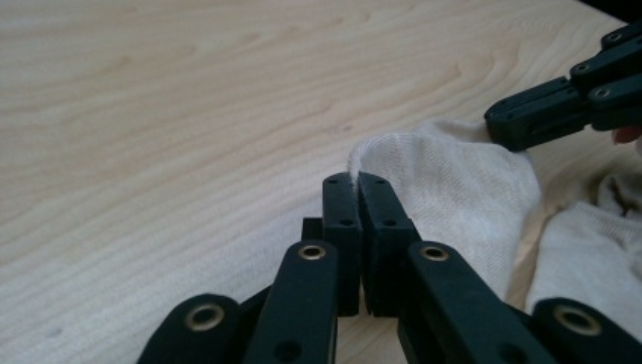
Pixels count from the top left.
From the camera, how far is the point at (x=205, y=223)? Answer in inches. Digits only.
5.7
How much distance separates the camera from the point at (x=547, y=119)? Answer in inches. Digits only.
6.3
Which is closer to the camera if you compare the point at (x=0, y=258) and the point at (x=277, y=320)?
point at (x=277, y=320)
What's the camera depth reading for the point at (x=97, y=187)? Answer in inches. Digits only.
5.8
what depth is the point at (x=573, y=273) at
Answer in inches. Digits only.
6.3
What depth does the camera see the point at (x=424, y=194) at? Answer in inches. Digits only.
5.8
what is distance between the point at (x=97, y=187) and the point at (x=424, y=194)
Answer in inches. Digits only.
5.8
